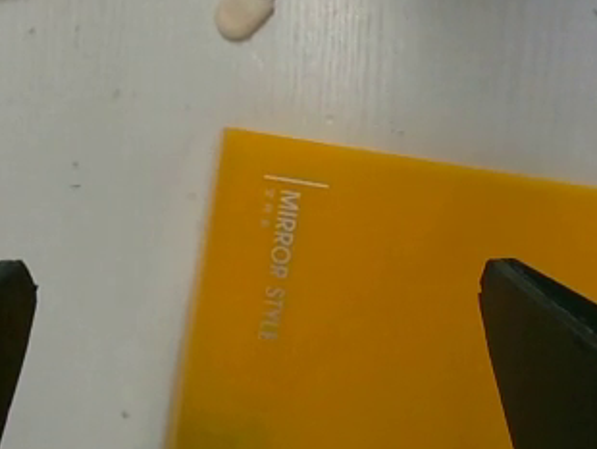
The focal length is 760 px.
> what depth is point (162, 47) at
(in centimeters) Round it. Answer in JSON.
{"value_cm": 27}
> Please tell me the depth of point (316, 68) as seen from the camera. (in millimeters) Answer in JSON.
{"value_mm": 267}
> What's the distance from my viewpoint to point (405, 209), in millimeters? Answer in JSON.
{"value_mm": 266}
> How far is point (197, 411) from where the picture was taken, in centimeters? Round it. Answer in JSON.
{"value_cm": 28}
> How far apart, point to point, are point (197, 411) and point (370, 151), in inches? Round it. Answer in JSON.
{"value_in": 4}
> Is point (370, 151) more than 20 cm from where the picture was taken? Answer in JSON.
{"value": true}
